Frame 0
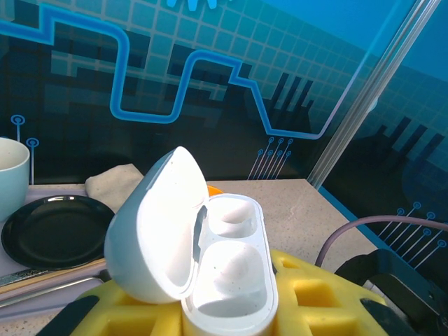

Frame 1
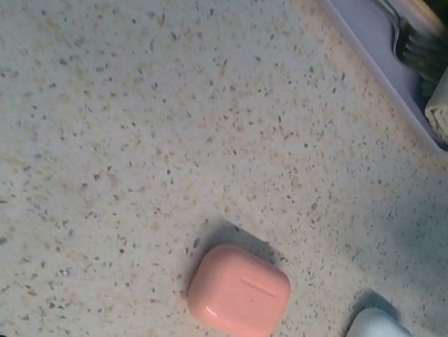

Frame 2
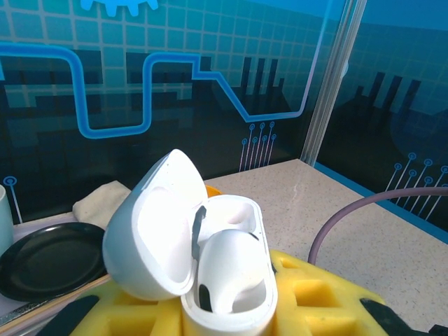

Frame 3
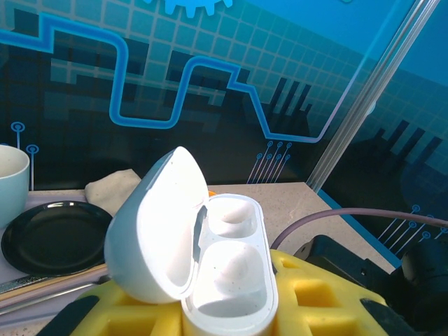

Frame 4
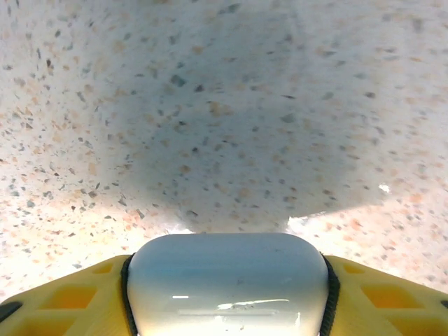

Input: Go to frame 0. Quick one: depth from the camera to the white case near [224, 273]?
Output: Roughly 71 millimeters.
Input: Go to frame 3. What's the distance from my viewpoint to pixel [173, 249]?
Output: Roughly 65 millimeters.
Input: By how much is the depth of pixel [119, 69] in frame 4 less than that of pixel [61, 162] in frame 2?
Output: 383 millimeters.
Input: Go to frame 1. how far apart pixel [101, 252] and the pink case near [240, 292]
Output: Roughly 74 millimeters.
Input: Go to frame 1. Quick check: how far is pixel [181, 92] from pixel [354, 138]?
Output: Roughly 129 millimeters.
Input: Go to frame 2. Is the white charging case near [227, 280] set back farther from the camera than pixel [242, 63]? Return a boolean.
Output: False
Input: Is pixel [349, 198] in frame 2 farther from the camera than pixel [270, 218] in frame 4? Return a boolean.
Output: True
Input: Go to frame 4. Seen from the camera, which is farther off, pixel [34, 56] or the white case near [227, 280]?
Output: Pixel [34, 56].
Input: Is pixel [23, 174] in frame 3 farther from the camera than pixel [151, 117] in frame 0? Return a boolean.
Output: False
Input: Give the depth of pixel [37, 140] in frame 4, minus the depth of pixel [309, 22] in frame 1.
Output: -158 millimeters.
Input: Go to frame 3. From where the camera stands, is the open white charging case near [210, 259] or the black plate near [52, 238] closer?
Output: The open white charging case.
